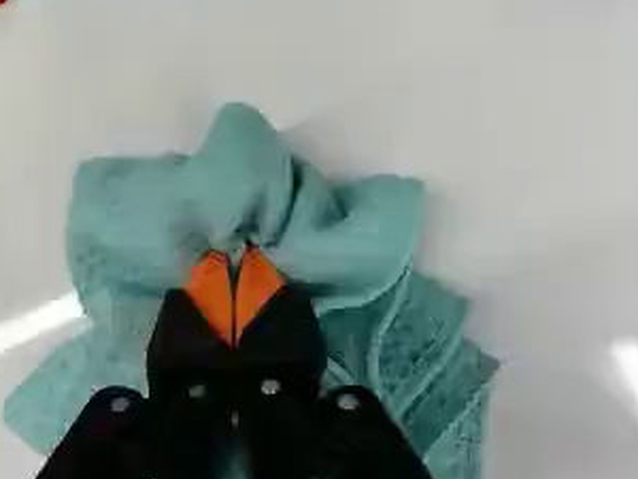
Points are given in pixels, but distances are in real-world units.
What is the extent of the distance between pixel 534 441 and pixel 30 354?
0.680 feet

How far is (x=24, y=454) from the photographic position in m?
0.211

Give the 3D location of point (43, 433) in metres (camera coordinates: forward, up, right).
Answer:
(0.202, -0.080, -0.113)

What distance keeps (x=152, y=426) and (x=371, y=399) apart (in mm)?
54

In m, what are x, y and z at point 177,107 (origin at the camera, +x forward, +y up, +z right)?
(0.223, 0.061, -0.065)

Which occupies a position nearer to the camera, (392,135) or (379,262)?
(379,262)

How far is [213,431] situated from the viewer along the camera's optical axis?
0.120 m

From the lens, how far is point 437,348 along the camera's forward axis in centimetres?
20.6

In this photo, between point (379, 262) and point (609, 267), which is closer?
point (379, 262)

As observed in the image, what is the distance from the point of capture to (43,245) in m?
0.217

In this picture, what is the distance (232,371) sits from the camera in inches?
5.07

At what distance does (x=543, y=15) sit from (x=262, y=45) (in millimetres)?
120

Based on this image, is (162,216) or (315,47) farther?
(315,47)

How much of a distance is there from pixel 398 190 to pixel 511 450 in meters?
0.106

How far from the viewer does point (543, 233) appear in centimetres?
21.9

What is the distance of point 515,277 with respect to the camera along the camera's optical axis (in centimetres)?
21.9

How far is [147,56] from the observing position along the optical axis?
0.734 feet

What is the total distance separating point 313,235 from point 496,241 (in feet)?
0.258

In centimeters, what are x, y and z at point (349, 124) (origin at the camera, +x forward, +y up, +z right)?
(22.2, 5.1, 1.3)

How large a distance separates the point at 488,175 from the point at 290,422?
0.463 feet

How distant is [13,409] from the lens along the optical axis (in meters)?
0.205
